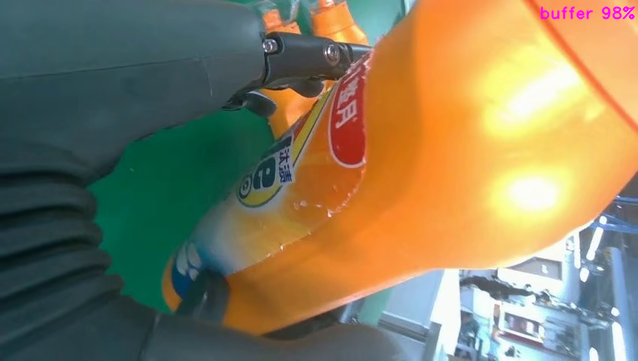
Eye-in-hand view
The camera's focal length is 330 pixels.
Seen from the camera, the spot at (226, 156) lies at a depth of 346 millimeters.
